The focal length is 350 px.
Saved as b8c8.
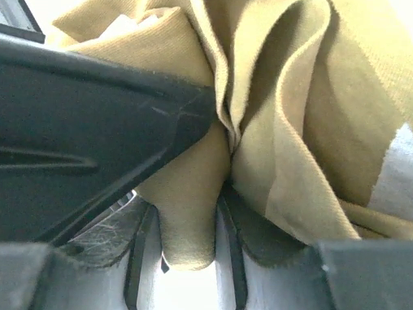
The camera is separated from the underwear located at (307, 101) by 8.3 cm.
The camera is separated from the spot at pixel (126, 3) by 10.0 cm.
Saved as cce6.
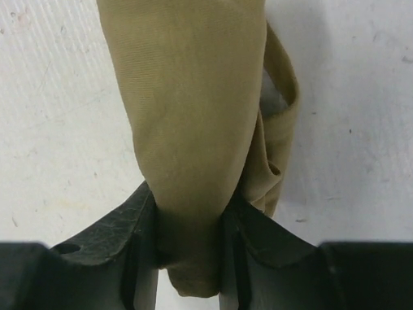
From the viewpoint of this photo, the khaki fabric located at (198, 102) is 9.0 cm away.
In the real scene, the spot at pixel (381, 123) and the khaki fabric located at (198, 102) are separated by 7.1 cm, point to point.
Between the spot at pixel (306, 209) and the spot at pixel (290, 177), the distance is 1.5 cm.
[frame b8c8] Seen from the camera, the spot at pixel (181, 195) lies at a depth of 10.6 cm.
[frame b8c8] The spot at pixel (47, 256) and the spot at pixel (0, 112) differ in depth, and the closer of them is the spot at pixel (47, 256).
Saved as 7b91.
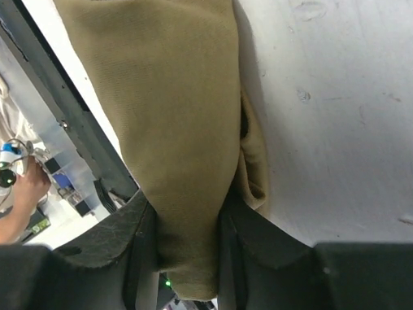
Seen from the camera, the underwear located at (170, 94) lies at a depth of 8.6 cm.
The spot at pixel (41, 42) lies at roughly 26.7 cm from the camera.
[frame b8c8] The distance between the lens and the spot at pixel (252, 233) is 8.7 cm.
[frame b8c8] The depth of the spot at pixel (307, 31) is 7.2 cm.
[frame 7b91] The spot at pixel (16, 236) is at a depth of 97.2 cm.
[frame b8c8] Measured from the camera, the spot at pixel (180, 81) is 8.3 cm away.
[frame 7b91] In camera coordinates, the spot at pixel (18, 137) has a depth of 104.5 cm.
